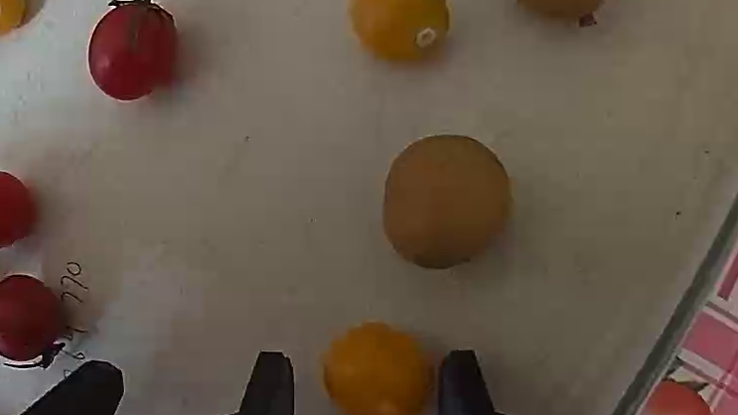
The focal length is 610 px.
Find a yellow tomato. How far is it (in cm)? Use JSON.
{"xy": [377, 372], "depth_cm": 11.3}
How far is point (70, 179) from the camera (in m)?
0.153
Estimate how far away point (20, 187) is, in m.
0.148
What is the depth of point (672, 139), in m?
0.117
